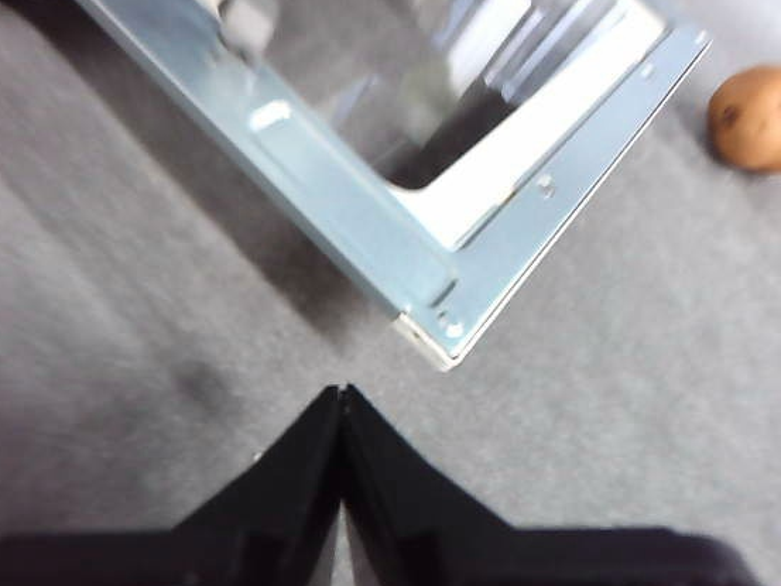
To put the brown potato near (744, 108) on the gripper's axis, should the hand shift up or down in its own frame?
Up
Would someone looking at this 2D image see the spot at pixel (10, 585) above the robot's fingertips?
No
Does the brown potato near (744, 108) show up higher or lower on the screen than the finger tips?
Higher
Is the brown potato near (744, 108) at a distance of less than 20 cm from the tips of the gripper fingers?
No
